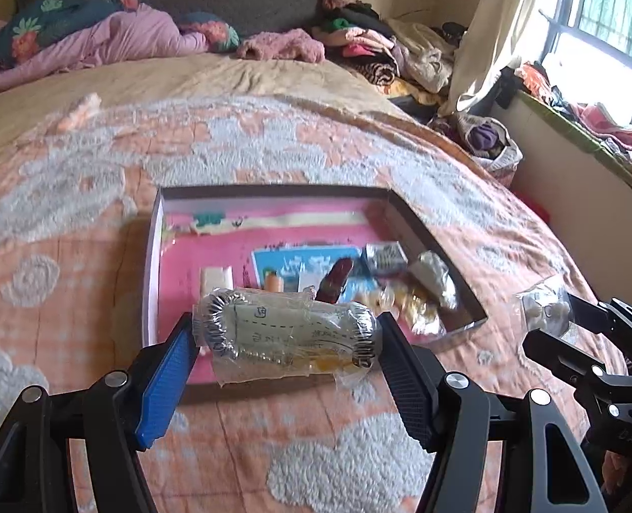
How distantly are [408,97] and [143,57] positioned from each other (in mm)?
1389

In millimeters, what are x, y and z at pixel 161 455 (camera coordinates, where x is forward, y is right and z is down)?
(160, -99, 137)

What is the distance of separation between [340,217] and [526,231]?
1.269 feet

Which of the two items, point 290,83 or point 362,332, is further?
point 290,83

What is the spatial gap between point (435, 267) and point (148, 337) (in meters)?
0.277

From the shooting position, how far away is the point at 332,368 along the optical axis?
0.106 m

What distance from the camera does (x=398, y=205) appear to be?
0.404 m

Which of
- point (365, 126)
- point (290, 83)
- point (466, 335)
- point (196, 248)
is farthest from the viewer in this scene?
point (290, 83)

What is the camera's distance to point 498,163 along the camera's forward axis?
1331 millimetres

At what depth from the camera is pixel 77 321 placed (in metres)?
0.206

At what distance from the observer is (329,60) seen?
1.506 meters

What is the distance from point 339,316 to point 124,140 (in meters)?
0.516

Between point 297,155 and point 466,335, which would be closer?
point 466,335

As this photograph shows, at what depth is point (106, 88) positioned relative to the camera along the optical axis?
2.185 ft

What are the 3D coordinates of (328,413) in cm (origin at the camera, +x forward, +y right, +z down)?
(21.6, 1.1, 12.0)

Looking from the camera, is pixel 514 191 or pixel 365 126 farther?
pixel 514 191

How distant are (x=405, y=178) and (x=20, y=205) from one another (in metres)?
0.619

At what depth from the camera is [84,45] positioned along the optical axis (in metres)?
0.790

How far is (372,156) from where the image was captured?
567 mm

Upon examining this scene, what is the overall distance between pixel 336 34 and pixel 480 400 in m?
1.809

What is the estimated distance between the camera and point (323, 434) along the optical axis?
0.669ft

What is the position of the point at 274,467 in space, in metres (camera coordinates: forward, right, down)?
(0.178, -0.025, 0.147)

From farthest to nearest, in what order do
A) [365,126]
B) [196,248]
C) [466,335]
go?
1. [365,126]
2. [196,248]
3. [466,335]
